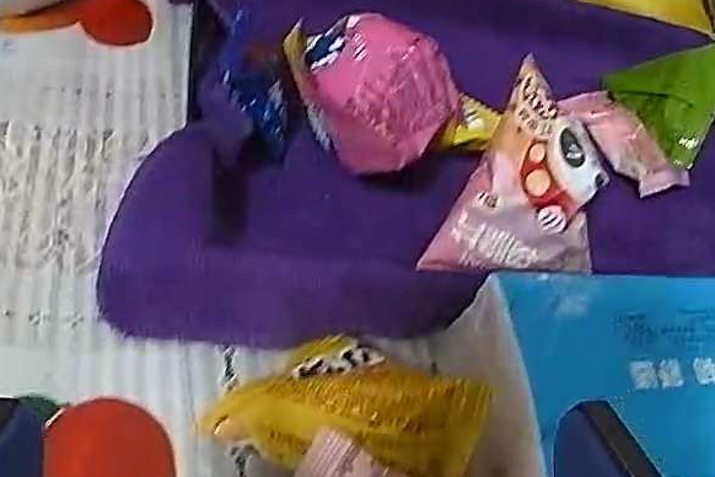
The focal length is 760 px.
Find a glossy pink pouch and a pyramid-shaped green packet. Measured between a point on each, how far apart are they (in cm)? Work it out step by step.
Glossy pink pouch: pixel (375, 91), depth ≈ 29.5 cm
Pyramid-shaped green packet: pixel (676, 91), depth ≈ 34.4 cm
Offset in the image plane ≈ 16.0 cm
Depth offset = 34.4 − 29.5 = 4.9 cm
Distance = √(offset in the image plane² + depth offset²) = √(16.0² + 4.9²) = 16.7 cm
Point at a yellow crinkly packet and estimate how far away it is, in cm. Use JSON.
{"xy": [363, 412], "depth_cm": 21.2}
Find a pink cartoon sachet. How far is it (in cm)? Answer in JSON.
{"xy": [516, 202], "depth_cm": 28.6}
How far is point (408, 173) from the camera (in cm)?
33.8
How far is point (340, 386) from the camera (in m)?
0.221
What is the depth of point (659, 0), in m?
0.446
